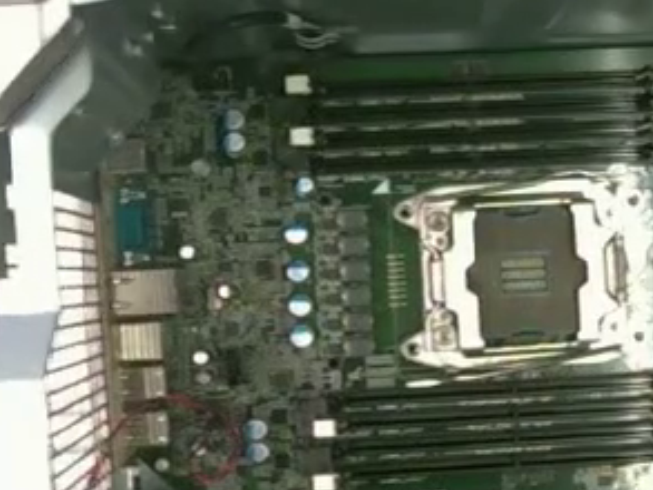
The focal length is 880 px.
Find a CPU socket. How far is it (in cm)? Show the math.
Position in the image: (524, 259)
Endpoints: (423, 281), (627, 264)
Size in pixels = sqrt((627 - 423)**2 + (281 - 264)**2) = 205 px
Real size ~ 8.5 cm
Depth = focal length * real size / size in pixels = 880 * 8.5 / 205 = 36.5 cm
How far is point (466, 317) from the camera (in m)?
0.36
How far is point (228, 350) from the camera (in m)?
0.36
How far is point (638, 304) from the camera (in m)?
0.36
